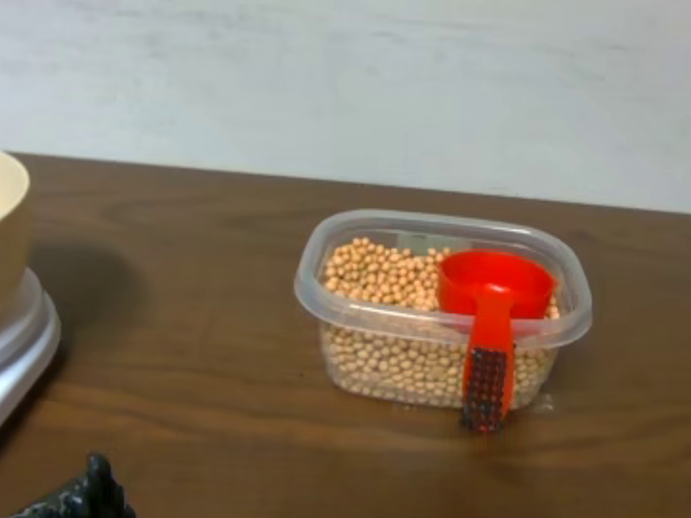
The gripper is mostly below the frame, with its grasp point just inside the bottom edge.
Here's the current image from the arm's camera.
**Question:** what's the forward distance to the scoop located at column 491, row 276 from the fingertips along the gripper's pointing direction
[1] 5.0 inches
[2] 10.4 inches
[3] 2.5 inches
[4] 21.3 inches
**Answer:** [2]

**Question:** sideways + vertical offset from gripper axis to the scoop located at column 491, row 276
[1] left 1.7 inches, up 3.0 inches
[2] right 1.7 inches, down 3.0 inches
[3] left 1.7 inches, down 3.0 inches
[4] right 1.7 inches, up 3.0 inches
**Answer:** [2]

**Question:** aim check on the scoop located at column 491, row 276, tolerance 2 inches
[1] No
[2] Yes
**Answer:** [1]

